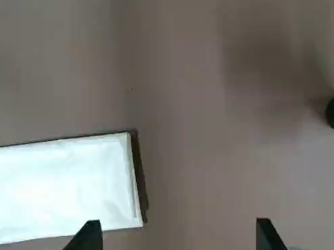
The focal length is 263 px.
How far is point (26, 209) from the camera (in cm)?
64.9
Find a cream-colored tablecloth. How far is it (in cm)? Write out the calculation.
Location: (56, 185)
Edge pixels: (53, 139), (64, 235)
Span in pixels = √((64 − 53)² + (235 − 139)²) = 97 px
Real span ≈ 24.4 cm
Distance = focal length × real span / span in pixels = 263 × 24.4 / 97 = 66.2 cm
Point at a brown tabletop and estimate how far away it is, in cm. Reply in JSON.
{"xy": [235, 100], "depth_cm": 62.5}
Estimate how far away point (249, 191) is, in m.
0.649
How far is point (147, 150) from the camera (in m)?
0.638
